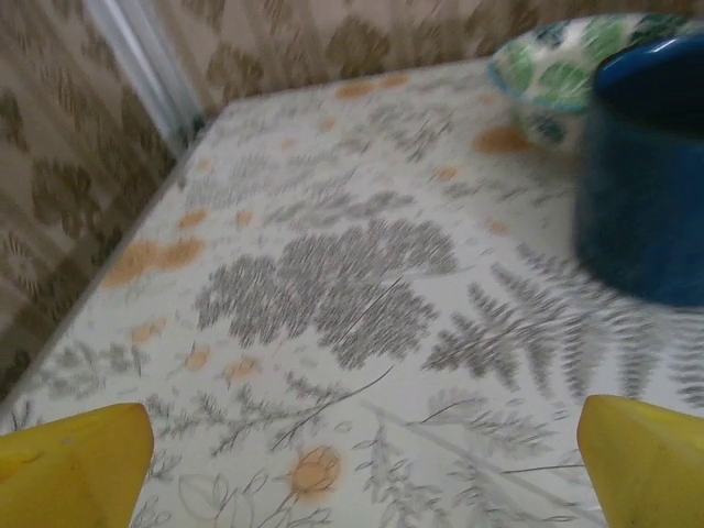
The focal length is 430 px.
Advance the TCP 13 cm along its approach direction: would it remain short of the dark blue mug at (x=639, y=217)? (Y/N)
=> N
Q: lateral offset of the dark blue mug at (x=639, y=217) from the end effector's fingertips. (in cm)
=> Right: 10.6 cm
